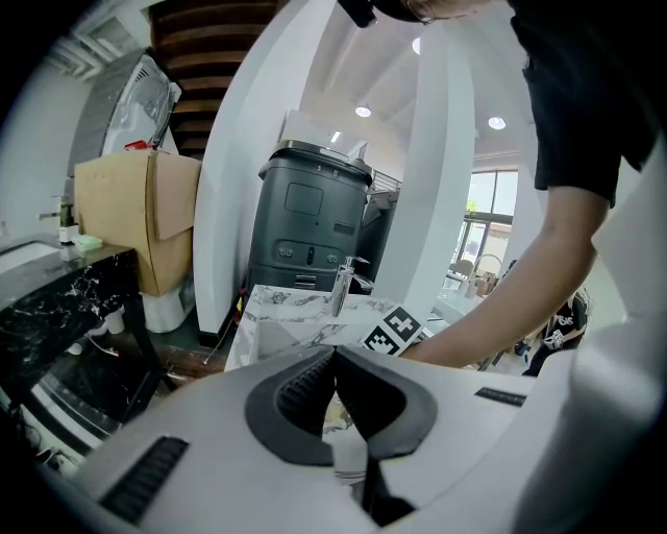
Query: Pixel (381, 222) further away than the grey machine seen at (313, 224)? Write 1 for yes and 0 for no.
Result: 1
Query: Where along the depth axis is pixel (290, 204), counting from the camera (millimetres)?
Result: 646 millimetres
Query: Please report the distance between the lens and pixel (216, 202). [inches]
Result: 19.3 inches
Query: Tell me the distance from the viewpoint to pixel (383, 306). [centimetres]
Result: 52.3 centimetres
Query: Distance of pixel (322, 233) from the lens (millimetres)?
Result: 725 millimetres
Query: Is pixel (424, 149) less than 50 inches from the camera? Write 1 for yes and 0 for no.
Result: 1
